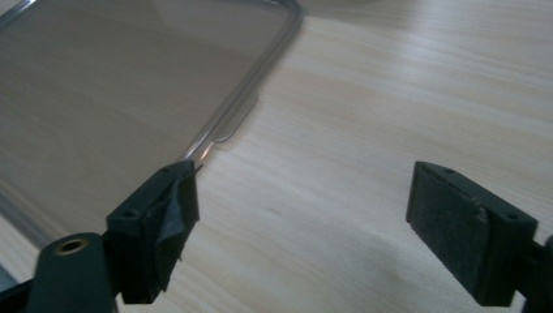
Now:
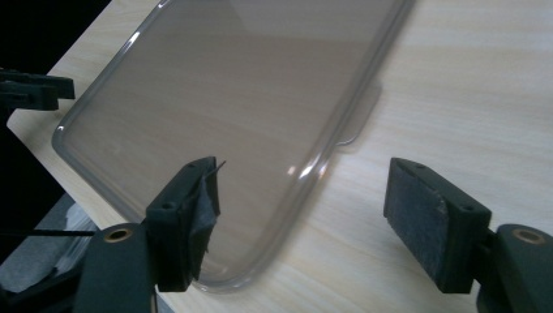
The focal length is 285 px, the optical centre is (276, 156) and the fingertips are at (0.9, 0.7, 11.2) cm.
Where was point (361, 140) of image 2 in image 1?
[235, 140]
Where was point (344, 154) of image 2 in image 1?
[219, 150]
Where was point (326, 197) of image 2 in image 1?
[200, 186]
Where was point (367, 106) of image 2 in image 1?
[244, 112]
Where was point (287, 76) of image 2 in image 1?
[180, 75]
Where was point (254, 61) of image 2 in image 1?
[153, 57]
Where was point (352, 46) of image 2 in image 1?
[242, 59]
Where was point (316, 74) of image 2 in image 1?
[206, 79]
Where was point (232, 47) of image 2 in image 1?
[134, 40]
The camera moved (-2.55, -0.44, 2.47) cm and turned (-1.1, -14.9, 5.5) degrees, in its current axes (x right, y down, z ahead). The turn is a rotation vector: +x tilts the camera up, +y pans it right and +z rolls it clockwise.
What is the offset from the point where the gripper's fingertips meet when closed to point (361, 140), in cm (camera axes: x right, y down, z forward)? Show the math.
In image 1: (235, 140)
Lens distortion: small
Corrected for the turn = (235, 140) rotated by (1.1, 14.9, -5.5) degrees = (308, 135)
Shift in x = 308 - 361 = -53 px
Pixels from centre = 308 - 276 = 32 px
Depth = (focal length * move right - pixels from centre * move ahead) / shift = (285 * (-2.55) - 32 * 2.47) / (-53) = (-726.75 - 79.04) / (-53) = -805.79 / (-53) = 15.2 cm
Right of the camera = (x - centre x) * depth / focal length = (361 - 276) * 15.2 / 285 = 4.5 cm
Down from the camera = (y - centre y) * depth / focal length = (140 - 156) * 15.2 / 285 = -0.9 cm
From the fingertips = (right, down, depth) - fingertips = (4.5, -0.9, 15.2) - (0.9, 0.7, 11.2) = (3.6, -1.6, 4.0) cm
If I closed now, would that point be between the fingertips? no
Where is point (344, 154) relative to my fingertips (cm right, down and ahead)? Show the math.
In image 1: (219, 150)
Lens distortion: small
Corrected for the turn = (219, 150) rotated by (1.1, 14.9, -5.5) degrees = (293, 147)
Shift in x = 293 - 344 = -51 px
Pixels from centre = 293 - 276 = 17 px
Depth = (focal length * move right - pixels from centre * move ahead) / shift = (285 * (-2.55) - 17 * 2.47) / (-51) = (-726.75 - 41.99) / (-51) = -768.74 / (-51) = 15.1 cm
Right of the camera = (x - centre x) * depth / focal length = (344 - 276) * 15.1 / 285 = 3.6 cm
Down from the camera = (y - centre y) * depth / focal length = (154 - 156) * 15.1 / 285 = -0.1 cm
From the fingertips = (right, down, depth) - fingertips = (3.6, -0.1, 15.1) - (0.9, 0.7, 11.2) = (2.7, -0.8, 3.9) cm
If I closed now, would that point be between the fingertips? no
